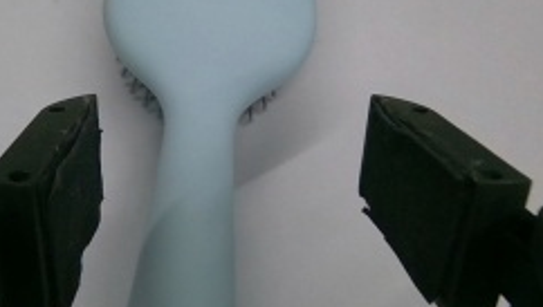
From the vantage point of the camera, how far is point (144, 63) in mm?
144

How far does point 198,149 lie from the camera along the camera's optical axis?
132 mm

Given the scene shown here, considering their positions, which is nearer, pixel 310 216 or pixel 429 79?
pixel 310 216

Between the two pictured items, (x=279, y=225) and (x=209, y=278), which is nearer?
(x=209, y=278)

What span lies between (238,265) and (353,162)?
0.057m

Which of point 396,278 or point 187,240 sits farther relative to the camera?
point 396,278

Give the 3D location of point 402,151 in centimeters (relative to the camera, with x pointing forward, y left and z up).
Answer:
(9.4, -2.4, 0.1)

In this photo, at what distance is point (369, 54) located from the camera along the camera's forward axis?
208 mm

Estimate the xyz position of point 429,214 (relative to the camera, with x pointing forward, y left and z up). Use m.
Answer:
(0.087, -0.026, -0.010)

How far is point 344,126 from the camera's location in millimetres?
185

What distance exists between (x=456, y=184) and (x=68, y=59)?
0.149 metres

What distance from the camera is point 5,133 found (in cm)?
15.5

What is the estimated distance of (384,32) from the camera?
21.8cm

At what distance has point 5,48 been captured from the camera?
0.174 meters

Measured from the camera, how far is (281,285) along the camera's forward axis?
14.8 centimetres

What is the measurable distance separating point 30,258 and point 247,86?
91mm

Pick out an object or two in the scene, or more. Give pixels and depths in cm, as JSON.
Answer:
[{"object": "pale blue plastic hairbrush", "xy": [209, 54], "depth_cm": 14.6}]

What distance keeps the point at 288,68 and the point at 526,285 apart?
0.095m
